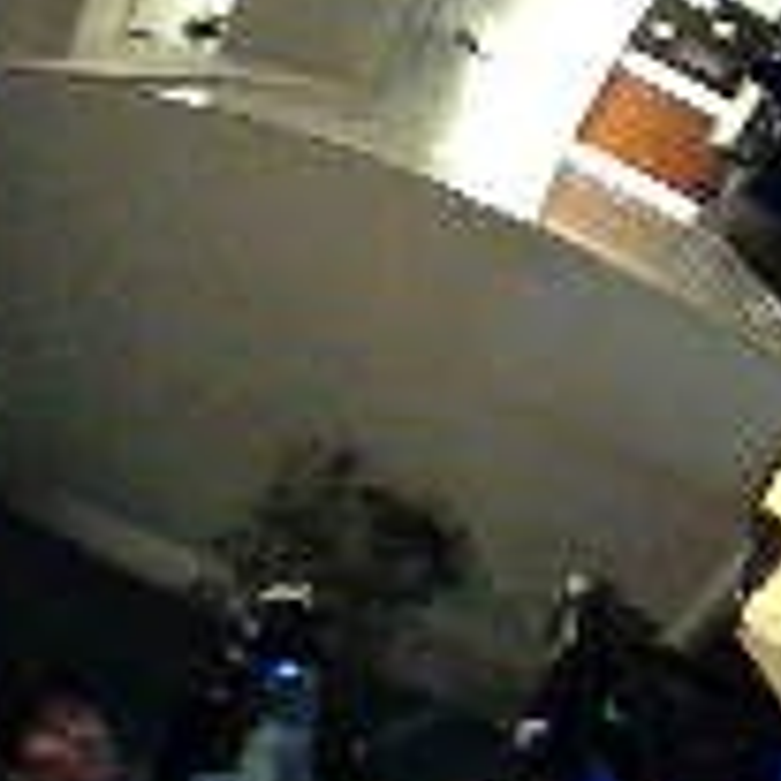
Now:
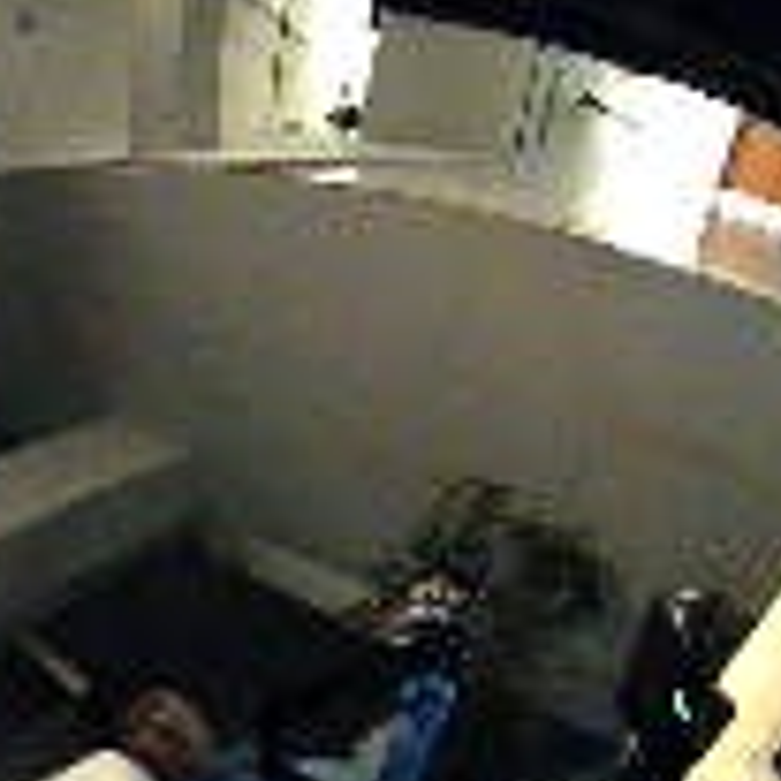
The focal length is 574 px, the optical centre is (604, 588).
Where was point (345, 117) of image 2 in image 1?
[202, 27]
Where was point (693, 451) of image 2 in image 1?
[564, 427]
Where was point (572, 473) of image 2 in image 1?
[424, 436]
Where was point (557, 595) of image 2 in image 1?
[411, 565]
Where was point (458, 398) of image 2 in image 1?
[317, 355]
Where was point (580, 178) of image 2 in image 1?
[444, 119]
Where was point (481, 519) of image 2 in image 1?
[331, 484]
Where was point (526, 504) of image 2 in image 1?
[378, 467]
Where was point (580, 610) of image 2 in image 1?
[435, 581]
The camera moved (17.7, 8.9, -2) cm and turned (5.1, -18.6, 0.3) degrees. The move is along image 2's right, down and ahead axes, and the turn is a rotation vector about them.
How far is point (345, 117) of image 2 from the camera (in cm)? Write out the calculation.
In image 1: (202, 27)
Lens distortion: too large to triangulate
Depth ≈ 383.0 cm
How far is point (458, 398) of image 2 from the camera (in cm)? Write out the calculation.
In image 1: (317, 355)
Lens distortion: too large to triangulate
Depth ≈ 199.2 cm
